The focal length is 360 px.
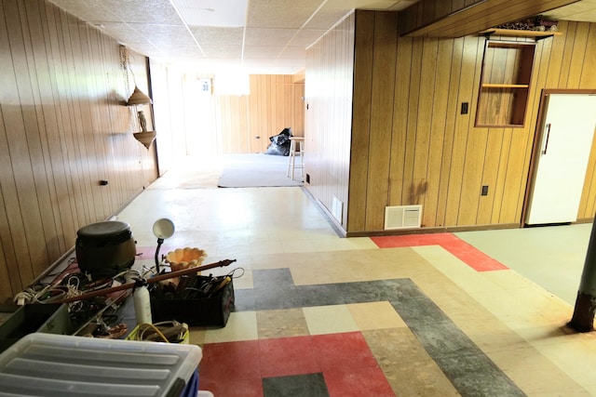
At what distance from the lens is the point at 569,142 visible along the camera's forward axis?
13.4ft

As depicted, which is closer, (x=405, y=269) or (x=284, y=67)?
(x=405, y=269)

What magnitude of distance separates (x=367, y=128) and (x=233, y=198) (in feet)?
8.50

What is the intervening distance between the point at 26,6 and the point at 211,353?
9.88 ft

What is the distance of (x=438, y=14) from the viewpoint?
285 centimetres

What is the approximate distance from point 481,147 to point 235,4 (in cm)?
293

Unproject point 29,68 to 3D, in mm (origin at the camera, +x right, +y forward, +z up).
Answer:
(-2107, 2859, 1023)

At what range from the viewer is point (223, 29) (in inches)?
173

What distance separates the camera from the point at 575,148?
13.5ft

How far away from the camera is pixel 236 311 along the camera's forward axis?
2.47m

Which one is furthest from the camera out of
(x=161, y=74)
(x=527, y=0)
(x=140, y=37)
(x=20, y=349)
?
(x=161, y=74)

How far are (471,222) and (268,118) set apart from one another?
7.59 metres

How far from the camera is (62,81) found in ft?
11.1

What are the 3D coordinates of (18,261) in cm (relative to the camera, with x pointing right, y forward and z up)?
(-203, 264, -46)

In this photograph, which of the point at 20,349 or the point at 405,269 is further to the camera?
the point at 405,269

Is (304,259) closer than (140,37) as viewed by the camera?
Yes

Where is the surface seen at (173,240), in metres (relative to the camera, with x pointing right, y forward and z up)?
(-1.30, 3.82, -0.44)

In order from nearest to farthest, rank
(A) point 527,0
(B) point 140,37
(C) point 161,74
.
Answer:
1. (A) point 527,0
2. (B) point 140,37
3. (C) point 161,74

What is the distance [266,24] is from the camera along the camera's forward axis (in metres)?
4.07

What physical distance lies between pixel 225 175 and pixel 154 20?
12.2ft

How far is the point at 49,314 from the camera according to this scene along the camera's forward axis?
1858mm

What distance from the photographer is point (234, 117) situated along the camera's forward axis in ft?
34.6

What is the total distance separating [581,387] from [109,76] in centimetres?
542
